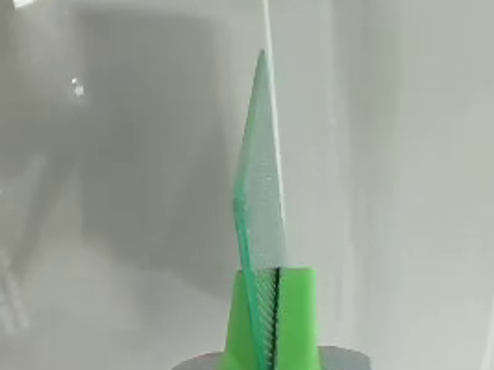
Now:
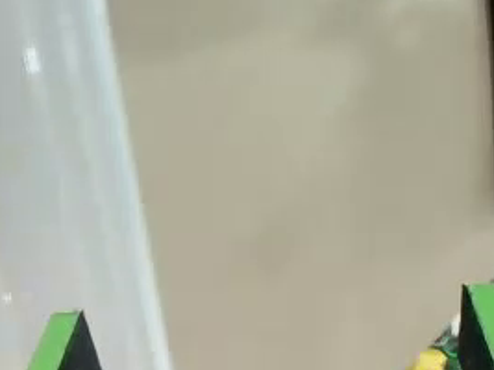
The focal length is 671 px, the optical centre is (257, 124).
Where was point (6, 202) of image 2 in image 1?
[391, 261]
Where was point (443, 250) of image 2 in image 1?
out of view
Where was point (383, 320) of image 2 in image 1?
out of view
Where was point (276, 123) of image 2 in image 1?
out of view
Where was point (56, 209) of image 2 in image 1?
[479, 313]
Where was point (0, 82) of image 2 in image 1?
[438, 139]
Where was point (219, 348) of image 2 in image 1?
out of view
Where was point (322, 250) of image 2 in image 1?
out of view
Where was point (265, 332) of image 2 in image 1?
out of view
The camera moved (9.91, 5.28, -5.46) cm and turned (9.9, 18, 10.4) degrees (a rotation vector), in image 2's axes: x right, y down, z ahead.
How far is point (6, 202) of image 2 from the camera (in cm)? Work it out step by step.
In image 1: (391, 261)
Lens distortion: too large to triangulate
Estimated depth ~ 28.6 cm
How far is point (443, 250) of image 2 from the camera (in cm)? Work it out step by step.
In image 1: out of view, so can't triangulate
Estimated depth ~ 60.3 cm
